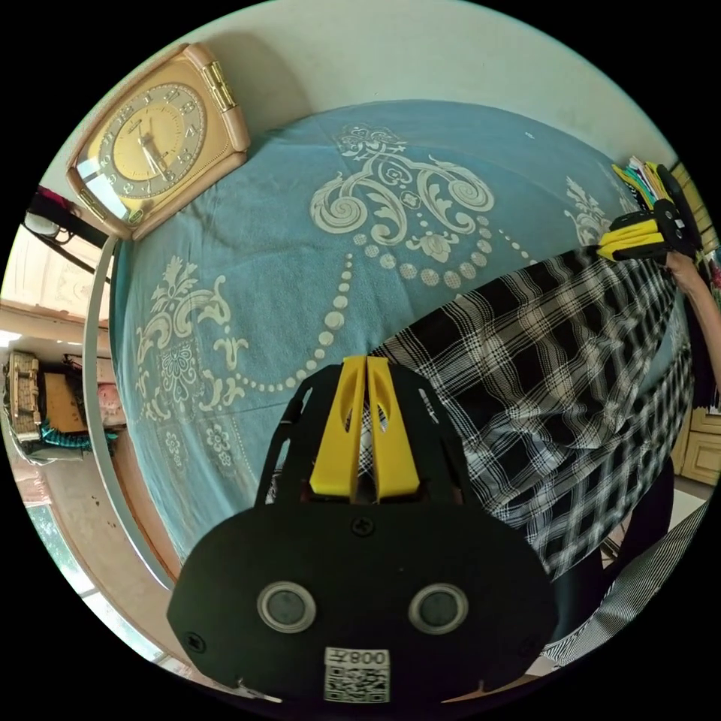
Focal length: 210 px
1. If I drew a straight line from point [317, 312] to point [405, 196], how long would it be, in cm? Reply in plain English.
From point [317, 312] to point [405, 196] it is 19.0 centimeters.
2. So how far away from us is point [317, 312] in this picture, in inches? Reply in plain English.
Seen from the camera, point [317, 312] lies at a depth of 8.8 inches.
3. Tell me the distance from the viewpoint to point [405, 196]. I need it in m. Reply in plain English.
Point [405, 196] lies at roughly 0.216 meters from the camera.
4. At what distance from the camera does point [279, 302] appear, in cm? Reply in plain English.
Point [279, 302] appears at a camera distance of 22.8 centimeters.
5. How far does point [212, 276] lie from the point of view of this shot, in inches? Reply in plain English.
The estimated depth of point [212, 276] from the camera is 9.5 inches.
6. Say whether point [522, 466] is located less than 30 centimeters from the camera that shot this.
yes
